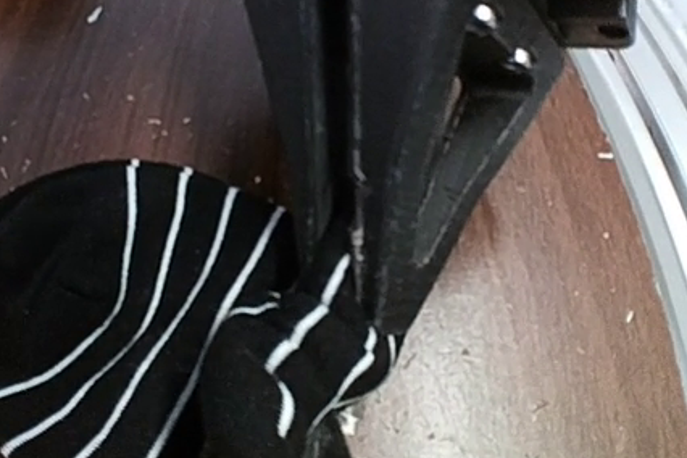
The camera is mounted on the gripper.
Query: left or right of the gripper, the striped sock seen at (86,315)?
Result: The answer is left.
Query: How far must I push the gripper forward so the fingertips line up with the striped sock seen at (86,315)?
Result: 2.1 centimetres more.
